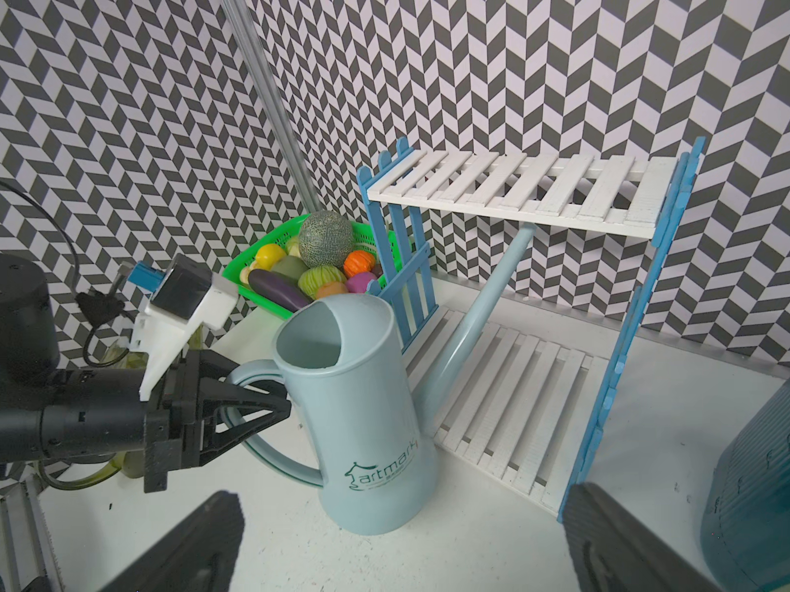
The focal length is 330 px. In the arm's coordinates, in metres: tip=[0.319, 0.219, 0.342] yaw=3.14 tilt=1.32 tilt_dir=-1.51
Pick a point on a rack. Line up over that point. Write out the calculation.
Rack: at (520, 420)
Where the gripper would land: below the image
Error right in the image ≈ 0.127 m
Error up in the image ≈ 0.193 m
Image right, in the arm's axes = (cos(yaw), sin(yaw)) = (cos(3.14), sin(3.14)) = (-1.000, 0.002)
Image up, in the arm's axes = (-sin(yaw), cos(yaw)) = (-0.002, -1.000)
Move = error right × image right + error up × image up = 0.127 × (-1.000, 0.002) + 0.193 × (-0.002, -1.000) = (-0.127, -0.193) m
New position = tip + move = (0.319, 0.219) + (-0.127, -0.193) = (0.192, 0.026) m
Distance to move = √((-0.127)² + (-0.193)²) = 0.231 m
Lined up already (within 0.02 m)? 0.231 ≥ 0.02, so no
